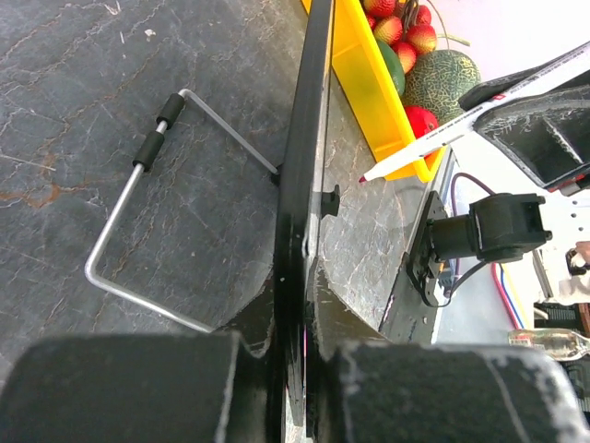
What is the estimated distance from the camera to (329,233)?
1.206 feet

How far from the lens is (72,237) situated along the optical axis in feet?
0.617

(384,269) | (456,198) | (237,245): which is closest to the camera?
(237,245)

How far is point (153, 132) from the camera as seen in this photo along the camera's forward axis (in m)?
0.231

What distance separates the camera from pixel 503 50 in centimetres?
61.3

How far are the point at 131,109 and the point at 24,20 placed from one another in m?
0.065

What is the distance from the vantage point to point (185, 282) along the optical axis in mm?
233

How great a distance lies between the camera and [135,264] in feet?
0.691

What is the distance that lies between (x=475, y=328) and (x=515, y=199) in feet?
1.004

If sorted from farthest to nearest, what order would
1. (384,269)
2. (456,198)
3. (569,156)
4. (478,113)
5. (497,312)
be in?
(497,312) > (456,198) > (384,269) > (569,156) > (478,113)

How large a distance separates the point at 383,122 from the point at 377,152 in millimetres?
43

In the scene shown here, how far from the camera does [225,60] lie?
0.986ft

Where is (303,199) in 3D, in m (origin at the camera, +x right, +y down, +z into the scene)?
(0.001, -0.005, 0.085)

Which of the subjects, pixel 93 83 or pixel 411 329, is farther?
pixel 411 329

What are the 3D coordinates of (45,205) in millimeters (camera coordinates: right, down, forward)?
(-130, -9, 182)

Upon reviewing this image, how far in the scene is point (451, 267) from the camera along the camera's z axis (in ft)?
1.971

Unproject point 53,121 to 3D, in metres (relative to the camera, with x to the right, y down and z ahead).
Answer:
(-0.132, -0.054, 0.192)

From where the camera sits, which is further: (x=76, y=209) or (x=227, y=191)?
(x=227, y=191)

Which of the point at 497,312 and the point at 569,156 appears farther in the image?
the point at 497,312

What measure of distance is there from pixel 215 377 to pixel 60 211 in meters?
0.194

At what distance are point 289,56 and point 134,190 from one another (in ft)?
0.771

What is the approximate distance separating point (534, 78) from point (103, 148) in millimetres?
232

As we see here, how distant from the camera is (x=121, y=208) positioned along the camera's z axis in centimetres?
21.1
